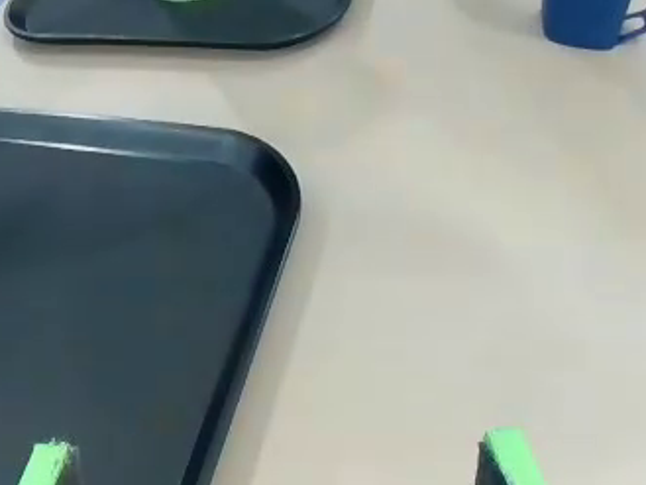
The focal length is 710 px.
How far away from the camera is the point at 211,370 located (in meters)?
0.306

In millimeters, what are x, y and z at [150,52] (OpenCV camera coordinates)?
(-116, -130, 463)

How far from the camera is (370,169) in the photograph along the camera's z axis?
0.383 metres

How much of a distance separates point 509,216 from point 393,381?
4.47 inches

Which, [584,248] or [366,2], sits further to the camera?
[366,2]

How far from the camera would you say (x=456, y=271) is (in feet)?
1.111

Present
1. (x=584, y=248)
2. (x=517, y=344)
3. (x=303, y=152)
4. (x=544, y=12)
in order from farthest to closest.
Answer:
(x=544, y=12) > (x=303, y=152) > (x=584, y=248) > (x=517, y=344)

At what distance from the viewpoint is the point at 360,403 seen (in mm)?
297

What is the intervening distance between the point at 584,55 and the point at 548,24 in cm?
3.2

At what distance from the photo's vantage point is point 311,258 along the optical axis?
347mm

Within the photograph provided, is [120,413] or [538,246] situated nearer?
[120,413]

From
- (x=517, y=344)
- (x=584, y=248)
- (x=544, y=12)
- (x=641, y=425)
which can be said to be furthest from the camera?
(x=544, y=12)

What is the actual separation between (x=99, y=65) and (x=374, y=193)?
218 mm

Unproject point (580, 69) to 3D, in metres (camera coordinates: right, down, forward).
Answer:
(0.168, -0.112, 0.435)

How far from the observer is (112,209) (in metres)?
0.369

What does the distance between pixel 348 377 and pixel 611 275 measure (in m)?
0.142

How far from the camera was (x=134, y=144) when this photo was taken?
15.58 inches

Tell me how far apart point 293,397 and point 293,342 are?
28 mm

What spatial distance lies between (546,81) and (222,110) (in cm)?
20.3

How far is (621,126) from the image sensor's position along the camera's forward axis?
401mm

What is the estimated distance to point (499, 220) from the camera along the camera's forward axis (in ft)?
1.175

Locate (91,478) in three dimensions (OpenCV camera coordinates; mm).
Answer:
(-96, 98, 275)
